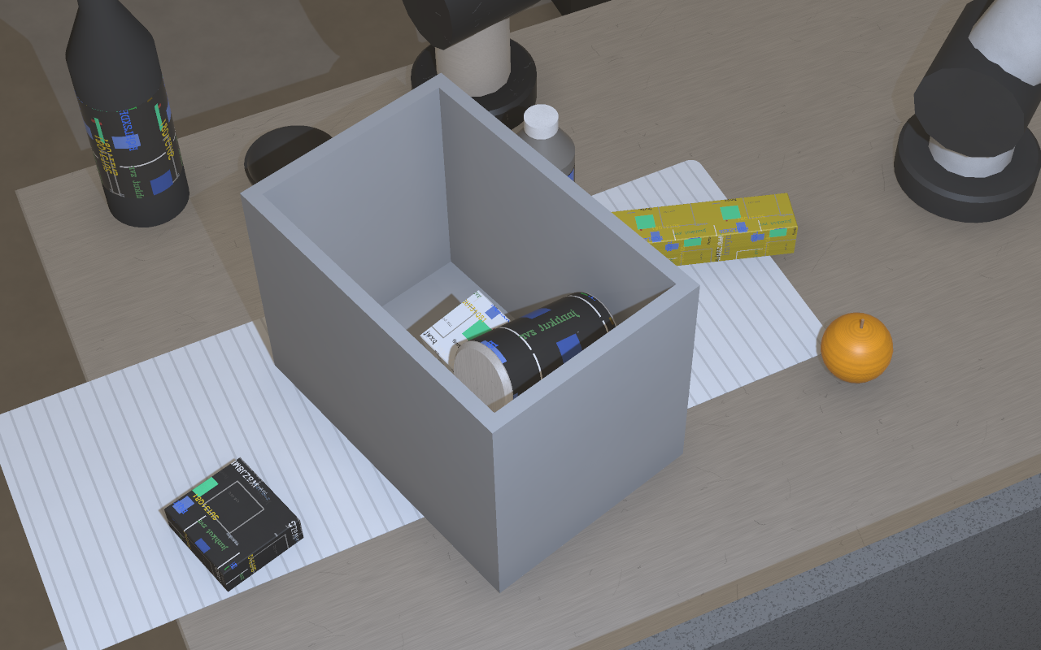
The estimated depth of the box at [717, 228] from the camera is 1.6 metres.
In this image, the depth of the point at [202, 509] is roughly 1.4 metres.
For the point at [403, 313] versus the can at [530, 348], closer to the camera is the can at [530, 348].
The point at [824, 403] appears at a camera distance of 1.5 metres.
The distance from the box at [717, 228] to the can at [530, 348] is 0.3 metres.
Along the camera's viewing axis, the point at [874, 523] is 1.4 metres out.
